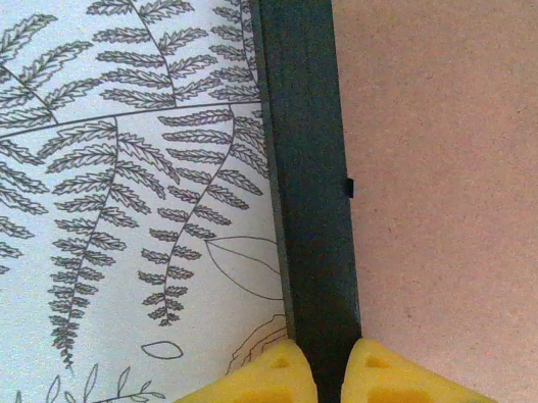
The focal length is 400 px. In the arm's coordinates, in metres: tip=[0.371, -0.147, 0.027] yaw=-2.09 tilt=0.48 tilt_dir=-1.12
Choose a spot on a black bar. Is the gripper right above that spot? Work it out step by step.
Black bar: at (292, 6)
Going straight down, the gripper lands at: (317, 347)
Offset right in the picture ≈ -0.008 m
Offset up in the picture ≈ 0.080 m
Picture right, in the arm's axes = (cos(yaw), sin(yaw)) = (cos(-2.09), sin(-2.09)) = (-0.496, -0.868)
Picture up, in the arm's axes = (-sin(yaw), cos(yaw)) = (0.868, -0.496)
Move = offset right * picture right + offset up * picture up = -0.008 * (-0.496, -0.868) + 0.080 * (0.868, -0.496) = (0.073, -0.033) m
New position = tip + move = (0.371, -0.147) + (0.073, -0.033) = (0.444, -0.180) m
Length of the move = sqrt(0.073^2 + (-0.033)^2) = 0.080 m
Lined up (within 0.02 m)? 0.080 >= 0.02, so no
